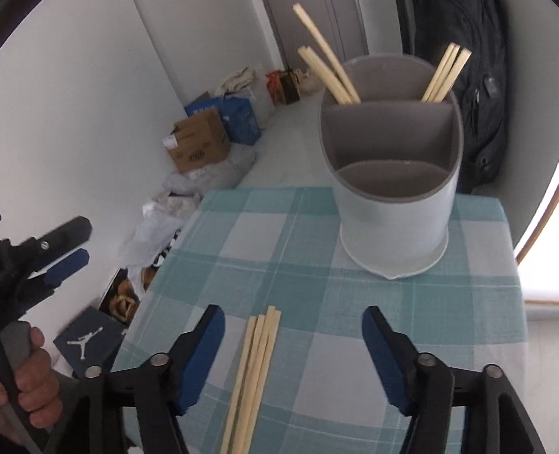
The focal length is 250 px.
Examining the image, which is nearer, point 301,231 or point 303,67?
point 301,231

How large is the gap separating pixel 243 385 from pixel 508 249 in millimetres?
288

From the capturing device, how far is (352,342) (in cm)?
17.7

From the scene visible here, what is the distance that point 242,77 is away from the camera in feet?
3.93

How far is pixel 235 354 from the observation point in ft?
0.65

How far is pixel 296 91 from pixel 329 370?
74.51 inches

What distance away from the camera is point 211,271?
274 mm

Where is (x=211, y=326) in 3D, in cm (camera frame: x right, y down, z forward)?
(-2.8, 4.0, 9.2)

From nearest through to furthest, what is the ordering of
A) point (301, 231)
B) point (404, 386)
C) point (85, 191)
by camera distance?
point (404, 386) → point (301, 231) → point (85, 191)

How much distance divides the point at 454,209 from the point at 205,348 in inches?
10.89

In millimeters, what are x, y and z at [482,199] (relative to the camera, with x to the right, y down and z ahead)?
(245, -39, 226)

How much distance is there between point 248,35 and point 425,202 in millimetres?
2229

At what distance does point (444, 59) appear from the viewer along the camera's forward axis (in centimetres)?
12.2

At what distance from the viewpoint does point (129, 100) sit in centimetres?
86.6

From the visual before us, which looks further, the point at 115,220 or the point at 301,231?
the point at 115,220

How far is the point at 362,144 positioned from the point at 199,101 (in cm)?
125.5

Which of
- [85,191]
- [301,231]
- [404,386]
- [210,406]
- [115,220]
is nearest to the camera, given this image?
[404,386]

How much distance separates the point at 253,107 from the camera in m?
1.33

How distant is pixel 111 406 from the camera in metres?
0.05

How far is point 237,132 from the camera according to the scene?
1217mm

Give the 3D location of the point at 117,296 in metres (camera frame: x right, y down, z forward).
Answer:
(-0.624, 0.251, 0.776)

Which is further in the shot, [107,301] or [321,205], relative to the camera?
[107,301]

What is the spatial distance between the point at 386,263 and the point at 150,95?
49.20 inches
